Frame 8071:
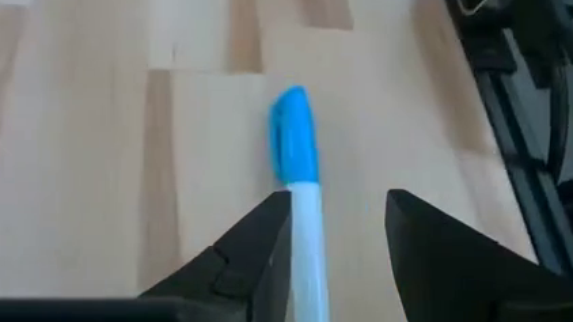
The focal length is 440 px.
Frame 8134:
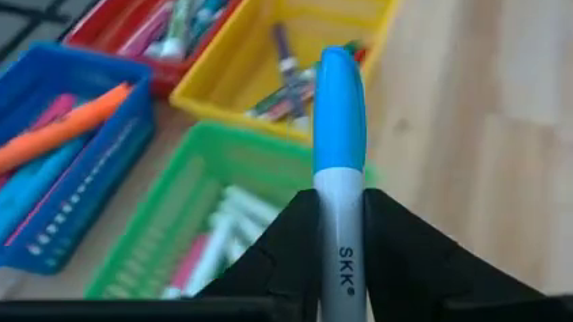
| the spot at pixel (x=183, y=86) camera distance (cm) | 28.6 |
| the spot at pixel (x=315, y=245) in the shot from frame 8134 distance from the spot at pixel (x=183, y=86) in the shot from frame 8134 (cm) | 22.8 |
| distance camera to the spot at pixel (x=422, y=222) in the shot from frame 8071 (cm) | 8.5 |
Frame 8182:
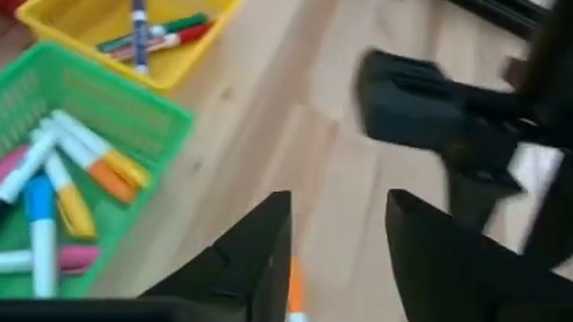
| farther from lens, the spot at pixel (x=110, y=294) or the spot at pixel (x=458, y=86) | spot at pixel (x=110, y=294) |
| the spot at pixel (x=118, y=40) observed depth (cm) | 35.9 |
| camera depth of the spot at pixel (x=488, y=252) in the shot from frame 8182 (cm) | 7.2 |
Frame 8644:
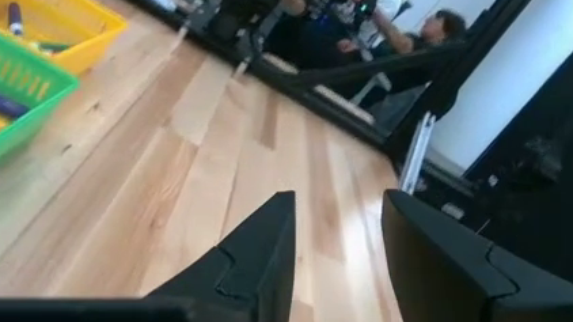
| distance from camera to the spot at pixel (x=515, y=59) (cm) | 341.9 |
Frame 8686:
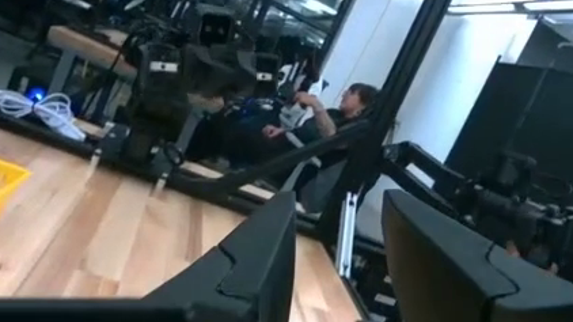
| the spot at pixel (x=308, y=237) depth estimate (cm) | 81.9 |
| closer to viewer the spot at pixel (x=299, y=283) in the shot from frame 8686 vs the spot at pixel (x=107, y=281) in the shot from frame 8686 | spot at pixel (x=107, y=281) in the shot from frame 8686 |
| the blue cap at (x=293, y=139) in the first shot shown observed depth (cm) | 15.2 |
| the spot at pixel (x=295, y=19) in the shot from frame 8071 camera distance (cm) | 19.0 |
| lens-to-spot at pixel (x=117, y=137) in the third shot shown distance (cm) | 31.9 |
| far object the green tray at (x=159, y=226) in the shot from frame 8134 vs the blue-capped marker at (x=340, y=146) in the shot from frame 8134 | green tray |
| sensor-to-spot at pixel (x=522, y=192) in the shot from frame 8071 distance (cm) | 17.7 |
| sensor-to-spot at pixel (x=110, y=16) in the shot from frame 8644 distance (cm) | 44.5 |
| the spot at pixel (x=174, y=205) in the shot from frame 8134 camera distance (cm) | 25.8 |
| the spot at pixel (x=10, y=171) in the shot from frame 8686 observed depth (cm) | 45.3 |
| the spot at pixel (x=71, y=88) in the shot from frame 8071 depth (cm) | 15.4 |
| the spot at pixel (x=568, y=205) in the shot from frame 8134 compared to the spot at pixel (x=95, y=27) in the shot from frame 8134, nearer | spot at pixel (x=568, y=205) in the shot from frame 8134 |
